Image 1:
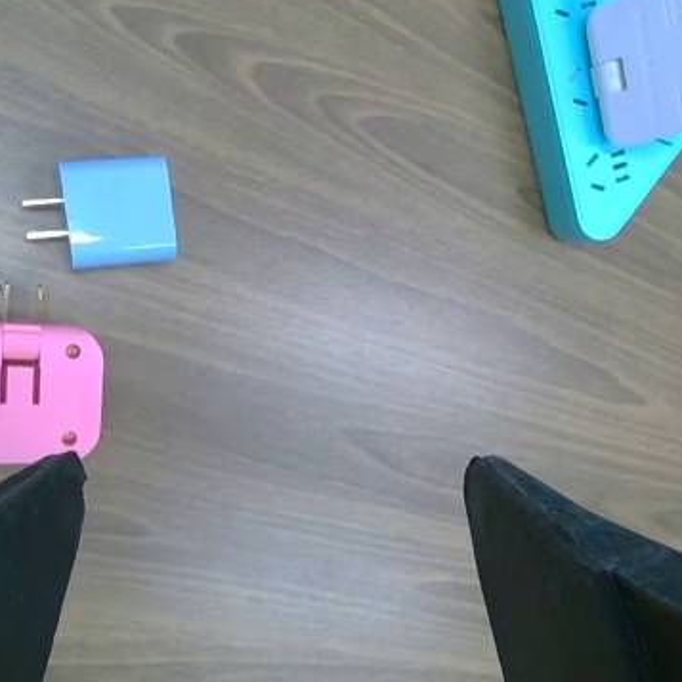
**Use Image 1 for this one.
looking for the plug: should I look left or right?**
left

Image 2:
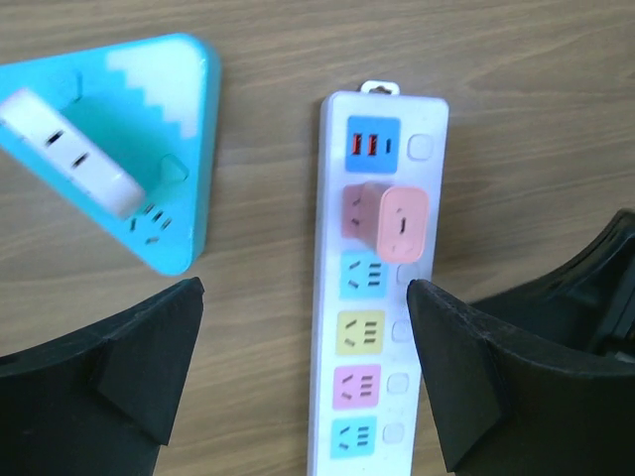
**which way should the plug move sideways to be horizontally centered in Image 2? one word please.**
right

